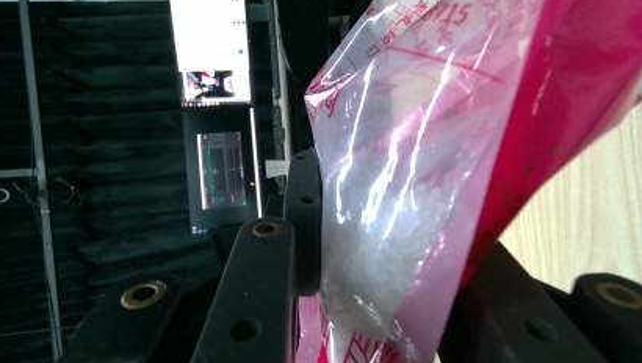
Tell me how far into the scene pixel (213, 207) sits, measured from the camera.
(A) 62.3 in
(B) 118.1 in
A
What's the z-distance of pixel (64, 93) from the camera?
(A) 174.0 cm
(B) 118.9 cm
A
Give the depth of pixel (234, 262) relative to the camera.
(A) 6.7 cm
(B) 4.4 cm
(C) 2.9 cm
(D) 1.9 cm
A
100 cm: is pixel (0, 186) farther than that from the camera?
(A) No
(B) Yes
B
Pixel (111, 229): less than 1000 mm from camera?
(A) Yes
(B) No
B
